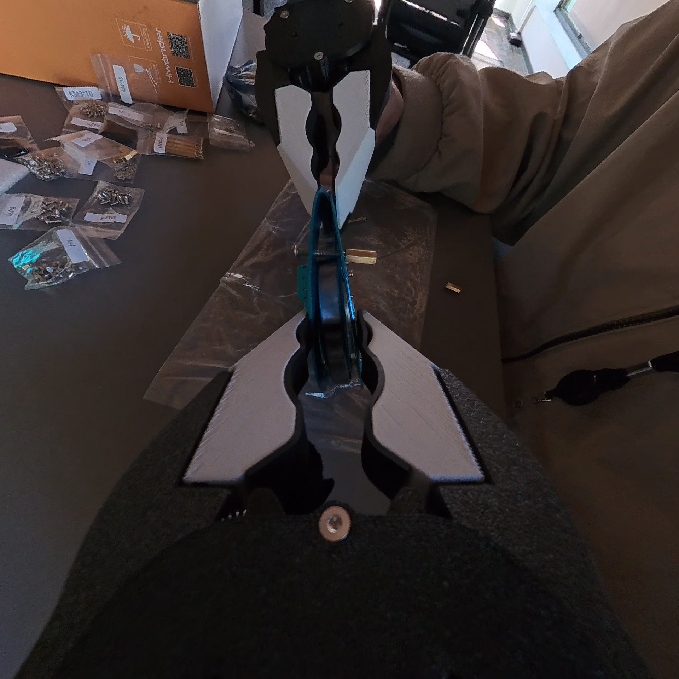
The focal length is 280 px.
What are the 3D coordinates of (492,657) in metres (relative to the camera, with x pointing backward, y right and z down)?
(-0.038, 0.020, 0.042)

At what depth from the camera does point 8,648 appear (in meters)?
0.13

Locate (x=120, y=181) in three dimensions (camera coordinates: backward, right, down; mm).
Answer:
(-260, -200, -144)

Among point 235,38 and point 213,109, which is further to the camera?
point 235,38

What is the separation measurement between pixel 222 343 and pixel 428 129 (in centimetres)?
30.0

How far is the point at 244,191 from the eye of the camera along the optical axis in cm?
28.9

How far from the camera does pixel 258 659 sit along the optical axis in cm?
3.8

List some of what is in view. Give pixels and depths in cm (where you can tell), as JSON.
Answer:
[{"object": "orange box", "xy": [92, 44], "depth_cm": 27.4}, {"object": "blue two-disc assembly", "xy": [330, 279], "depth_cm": 13.4}, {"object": "loose brass standoff", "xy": [453, 288], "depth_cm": 28.4}, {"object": "clear plastic bag", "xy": [257, 294]}]

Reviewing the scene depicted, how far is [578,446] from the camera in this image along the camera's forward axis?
0.23 meters

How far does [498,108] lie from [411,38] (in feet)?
6.65

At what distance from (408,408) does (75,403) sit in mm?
204

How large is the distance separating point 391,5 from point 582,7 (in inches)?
108.28

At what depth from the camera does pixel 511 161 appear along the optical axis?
1.080ft

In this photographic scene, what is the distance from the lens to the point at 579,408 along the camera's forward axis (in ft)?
0.77

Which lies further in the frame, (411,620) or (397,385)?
(397,385)

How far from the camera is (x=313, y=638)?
1.55 inches

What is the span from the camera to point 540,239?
30.3cm

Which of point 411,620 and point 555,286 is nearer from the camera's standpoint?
point 411,620
